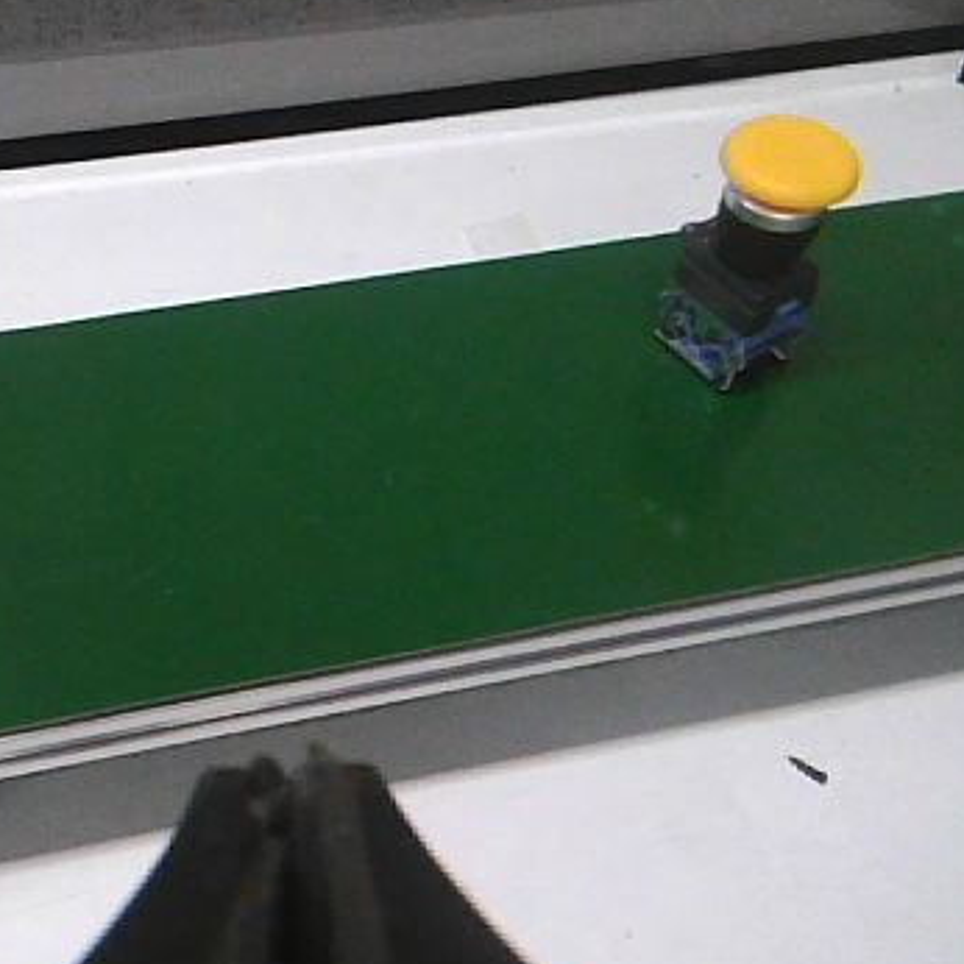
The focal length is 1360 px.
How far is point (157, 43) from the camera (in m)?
0.562
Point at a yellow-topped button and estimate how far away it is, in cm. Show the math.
Location: (781, 160)
Edge pixels: (723, 162), (859, 162)
Size in pixels = 859 - 723 = 136 px
True size: about 3.6 cm
Depth = focal length * true size / size in pixels = 1360 * 3.6 / 136 = 36.0 cm
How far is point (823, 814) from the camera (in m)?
0.414
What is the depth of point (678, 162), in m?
0.611
